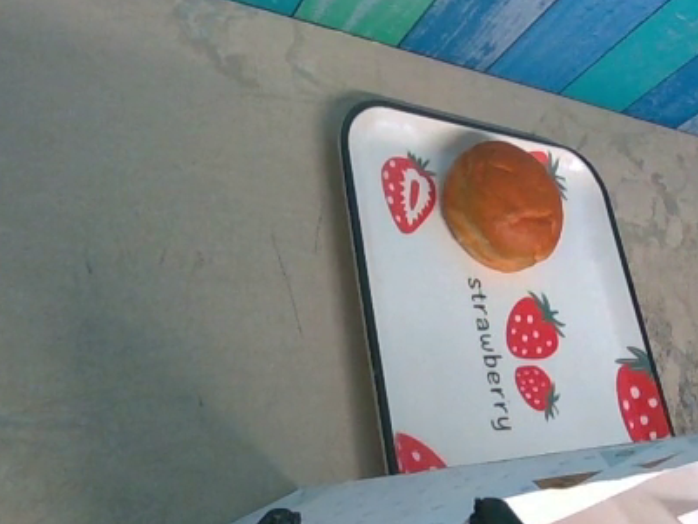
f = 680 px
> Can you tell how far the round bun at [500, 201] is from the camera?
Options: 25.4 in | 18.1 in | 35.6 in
18.1 in
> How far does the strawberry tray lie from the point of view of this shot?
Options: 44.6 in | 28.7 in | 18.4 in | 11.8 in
18.4 in
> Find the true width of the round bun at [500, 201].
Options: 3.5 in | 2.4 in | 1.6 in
3.5 in
